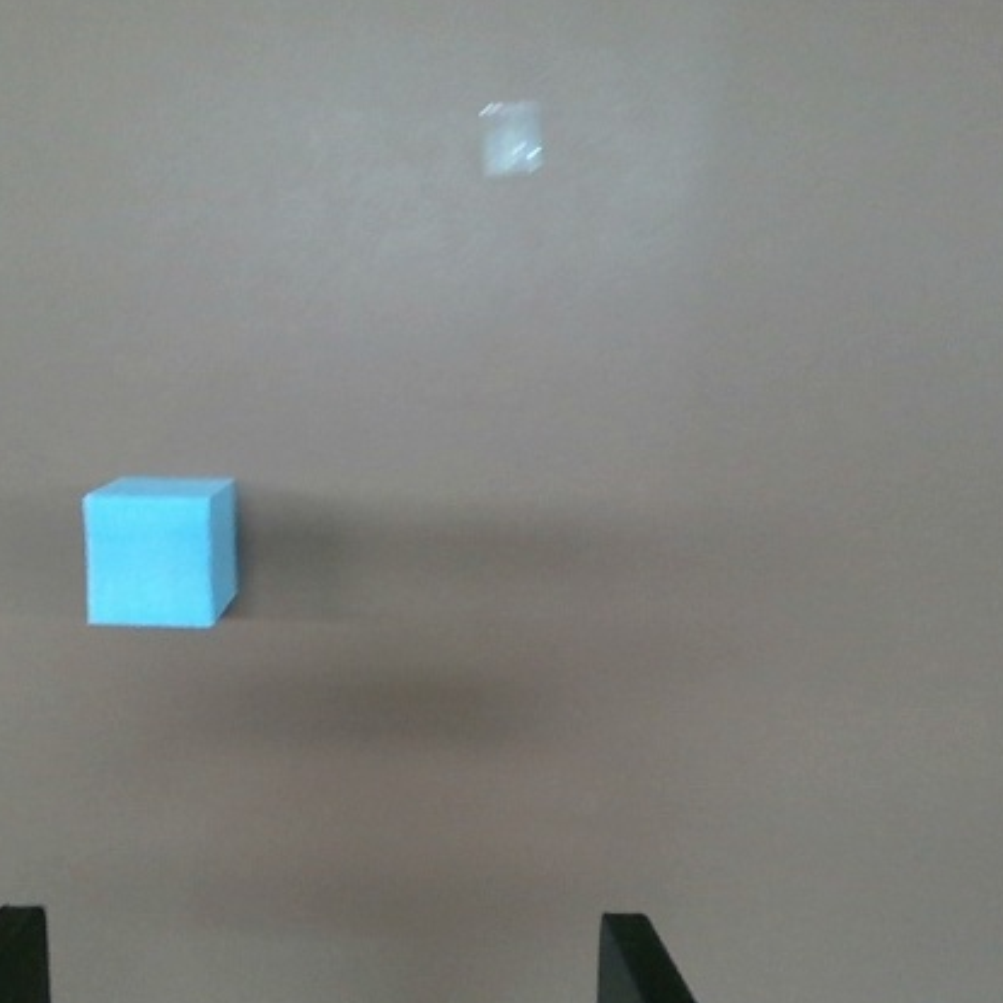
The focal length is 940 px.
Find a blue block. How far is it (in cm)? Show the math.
Location: (155, 530)
Endpoints: (88, 553), (235, 553)
Size in the image = 235 - 88 = 147 px
True size ~ 7.1 cm
Depth = focal length * true size / size in the image = 940 * 7.1 / 147 = 45.4 cm
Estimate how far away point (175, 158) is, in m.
0.435
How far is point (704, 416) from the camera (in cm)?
46.3
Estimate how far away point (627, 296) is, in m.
0.448
